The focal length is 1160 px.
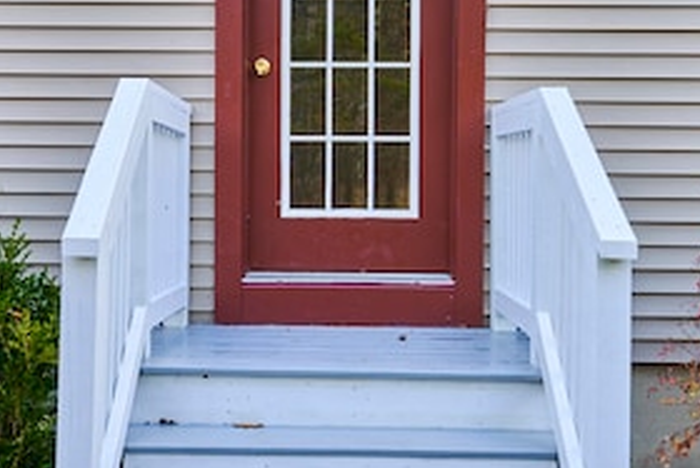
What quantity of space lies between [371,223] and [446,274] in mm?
355

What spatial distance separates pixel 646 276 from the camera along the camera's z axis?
451 centimetres

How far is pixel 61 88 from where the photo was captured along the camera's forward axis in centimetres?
448

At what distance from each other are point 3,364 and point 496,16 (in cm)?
231

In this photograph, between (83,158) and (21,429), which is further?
(83,158)

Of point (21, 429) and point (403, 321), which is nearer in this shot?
point (21, 429)

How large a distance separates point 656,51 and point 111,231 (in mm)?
2503

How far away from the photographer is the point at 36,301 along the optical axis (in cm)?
346

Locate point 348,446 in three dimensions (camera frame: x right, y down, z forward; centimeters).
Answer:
(0, 60, 326)

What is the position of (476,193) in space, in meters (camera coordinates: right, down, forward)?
(0.48, -0.15, 4.45)

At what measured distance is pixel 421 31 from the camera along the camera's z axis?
4562mm

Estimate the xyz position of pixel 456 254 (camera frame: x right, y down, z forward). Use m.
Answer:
(0.41, 0.08, 4.48)

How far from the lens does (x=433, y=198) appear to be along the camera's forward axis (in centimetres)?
458

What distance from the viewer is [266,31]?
4.56 meters

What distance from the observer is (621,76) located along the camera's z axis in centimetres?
447

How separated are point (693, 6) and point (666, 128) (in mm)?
481

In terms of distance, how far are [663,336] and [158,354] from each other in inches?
78.6

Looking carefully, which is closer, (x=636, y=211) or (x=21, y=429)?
(x=21, y=429)

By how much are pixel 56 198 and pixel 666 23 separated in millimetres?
2455

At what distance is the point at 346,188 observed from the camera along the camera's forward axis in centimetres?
461

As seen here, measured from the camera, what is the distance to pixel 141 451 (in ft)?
10.5
